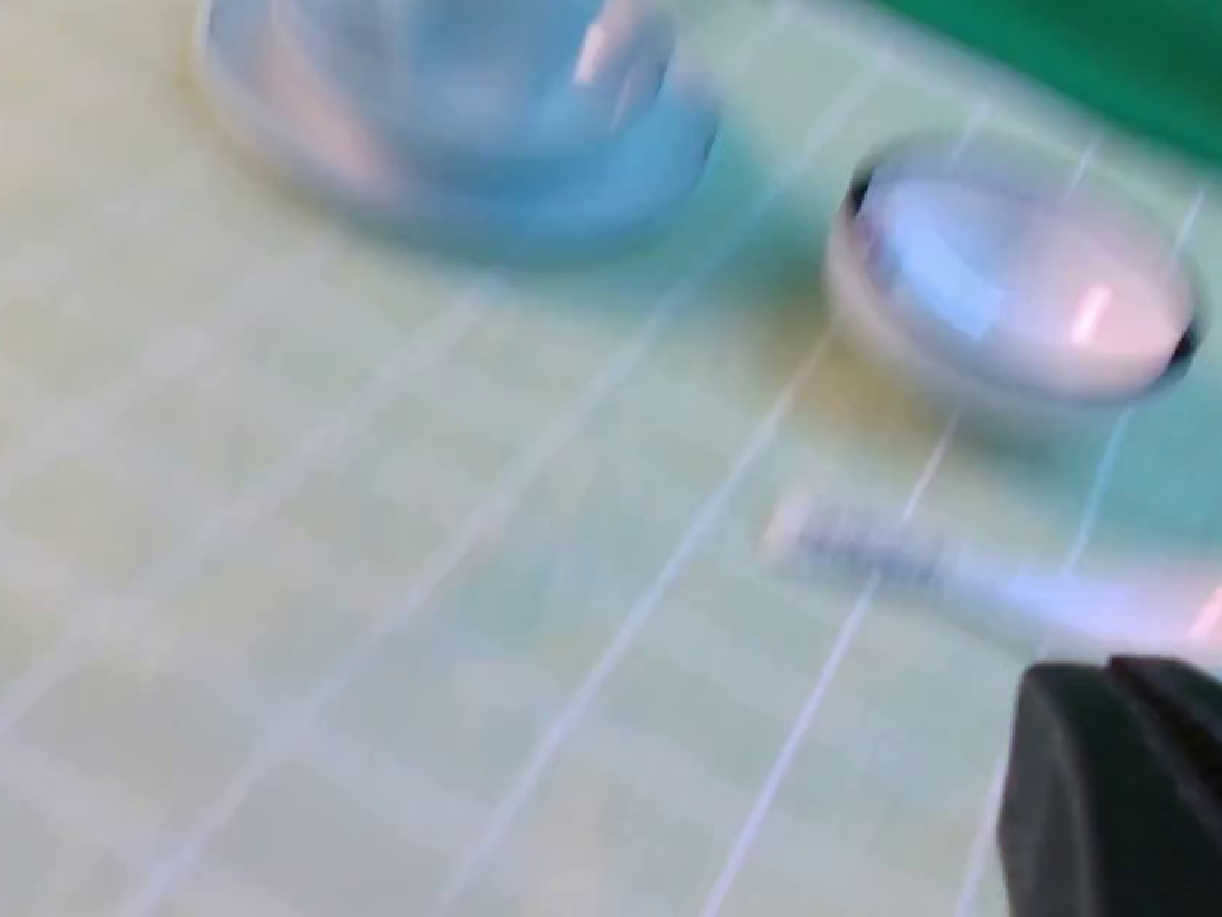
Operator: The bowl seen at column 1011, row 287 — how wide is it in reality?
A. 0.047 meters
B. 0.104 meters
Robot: B. 0.104 meters
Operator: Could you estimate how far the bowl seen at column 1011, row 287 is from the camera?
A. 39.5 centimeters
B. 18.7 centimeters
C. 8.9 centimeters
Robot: A. 39.5 centimeters
